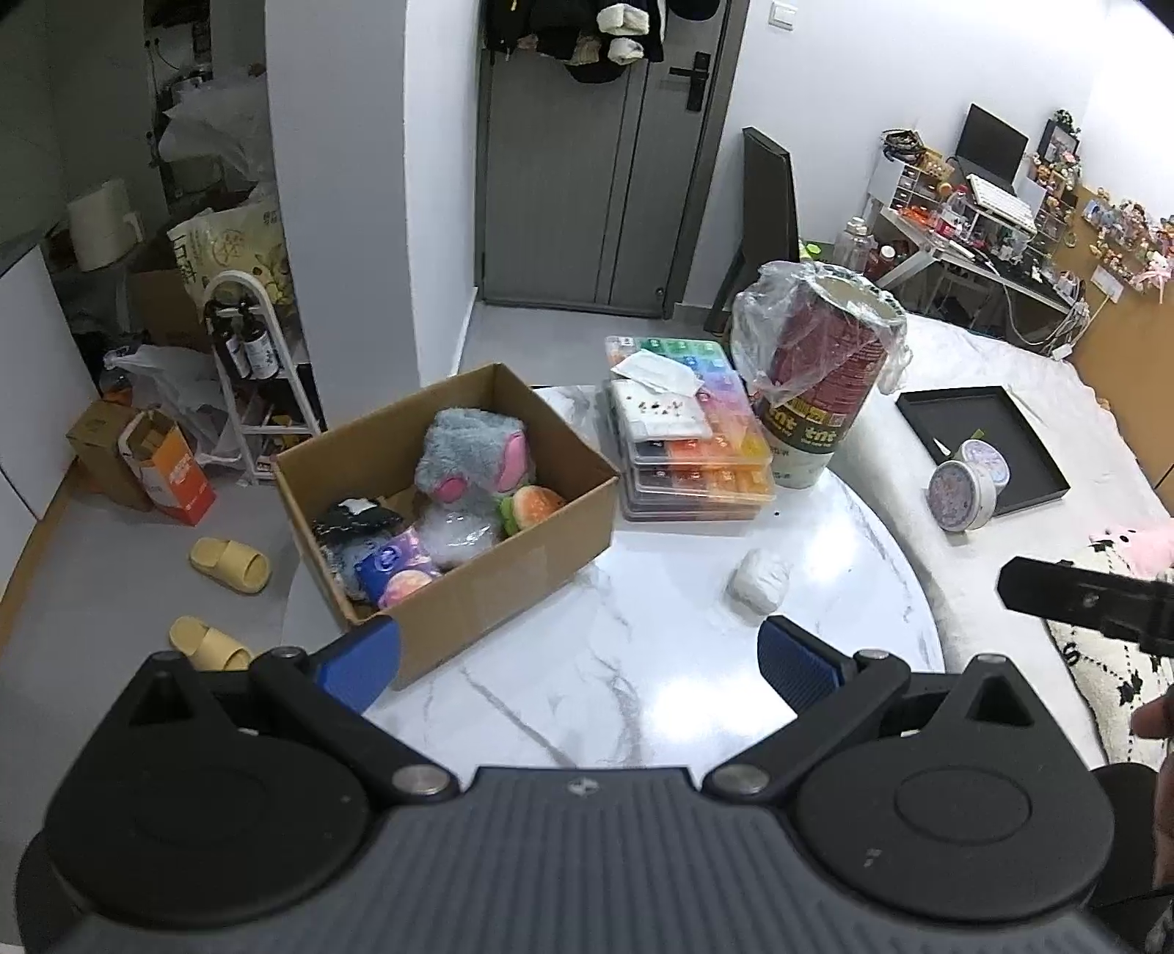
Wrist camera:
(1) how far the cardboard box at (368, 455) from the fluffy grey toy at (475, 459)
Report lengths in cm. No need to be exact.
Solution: ~9 cm.
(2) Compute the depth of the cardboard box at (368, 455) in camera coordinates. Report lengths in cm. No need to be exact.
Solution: ~40 cm.
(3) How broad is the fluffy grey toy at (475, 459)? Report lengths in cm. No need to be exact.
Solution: ~9 cm.
